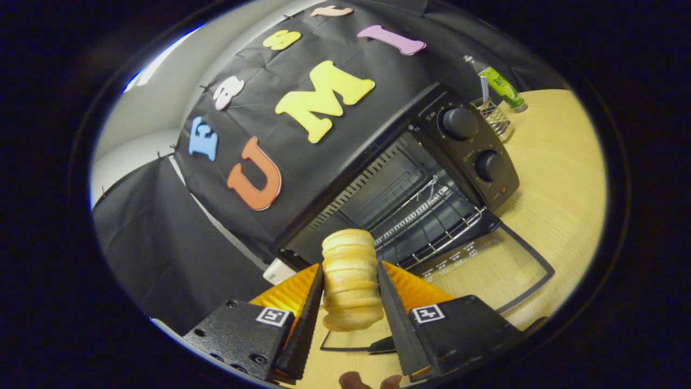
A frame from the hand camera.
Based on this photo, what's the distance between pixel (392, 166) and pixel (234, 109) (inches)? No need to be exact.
36 inches.
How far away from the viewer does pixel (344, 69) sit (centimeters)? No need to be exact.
51 centimeters.
